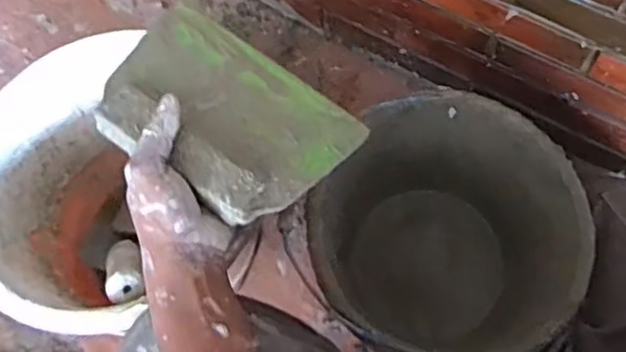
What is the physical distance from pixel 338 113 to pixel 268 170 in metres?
0.081

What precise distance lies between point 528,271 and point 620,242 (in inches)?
4.26

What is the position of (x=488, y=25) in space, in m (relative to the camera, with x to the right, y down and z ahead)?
(0.216, -0.184, 0.752)

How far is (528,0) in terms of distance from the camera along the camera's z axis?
2.230ft

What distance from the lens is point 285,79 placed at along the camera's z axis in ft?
1.803

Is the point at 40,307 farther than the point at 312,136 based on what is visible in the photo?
Yes

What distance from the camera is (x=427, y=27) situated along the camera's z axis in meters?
0.820

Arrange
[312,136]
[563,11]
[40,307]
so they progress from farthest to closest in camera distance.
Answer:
[563,11]
[40,307]
[312,136]

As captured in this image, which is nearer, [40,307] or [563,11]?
[40,307]

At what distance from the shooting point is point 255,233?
2.065 ft

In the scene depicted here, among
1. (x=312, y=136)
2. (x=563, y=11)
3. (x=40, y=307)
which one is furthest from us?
(x=563, y=11)

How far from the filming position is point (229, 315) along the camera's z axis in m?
0.470

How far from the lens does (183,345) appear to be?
45.6 cm

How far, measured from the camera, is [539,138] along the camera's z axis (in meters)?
0.696

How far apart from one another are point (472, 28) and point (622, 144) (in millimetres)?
255

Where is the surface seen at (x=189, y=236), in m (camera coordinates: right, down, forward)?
(-0.085, 0.041, 0.474)

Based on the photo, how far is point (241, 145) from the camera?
504 mm

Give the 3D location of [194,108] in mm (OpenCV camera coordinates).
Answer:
(-92, -56, 520)

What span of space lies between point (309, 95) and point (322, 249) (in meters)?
0.183

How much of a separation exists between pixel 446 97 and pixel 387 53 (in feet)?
0.784

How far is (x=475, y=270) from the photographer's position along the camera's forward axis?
2.876 feet

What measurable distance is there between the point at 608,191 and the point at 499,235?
146mm

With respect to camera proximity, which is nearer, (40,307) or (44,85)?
(40,307)
